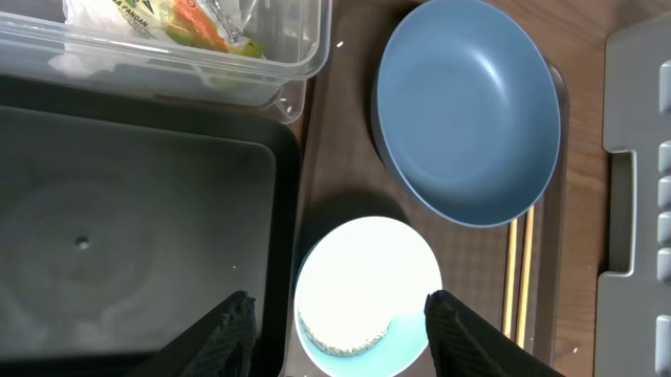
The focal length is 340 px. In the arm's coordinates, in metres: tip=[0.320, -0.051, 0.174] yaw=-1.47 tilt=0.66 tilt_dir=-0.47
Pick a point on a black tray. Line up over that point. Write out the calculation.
Black tray: pixel (150, 184)
Spot straight below the gripper: (245, 251)
Gap right in the image ≈ -0.067 m
Gap up in the image ≈ 0.049 m
Image right, in the arm's axes = (cos(yaw), sin(yaw)) = (cos(-1.47), sin(-1.47)) = (0.101, -0.995)
Image up, in the arm's axes = (-sin(yaw), cos(yaw)) = (0.995, 0.101)
Move = gap right · image right + gap up · image up = -0.067 · (0.101, -0.995) + 0.049 · (0.995, 0.101) = (0.042, 0.072) m
Target = tip + move = (0.320, -0.051) + (0.042, 0.072) = (0.362, 0.021) m
Length of the move = √(0.042² + 0.072²) = 0.083 m
Already lined up (within 0.02 m)? 0.083 ≥ 0.02, so no
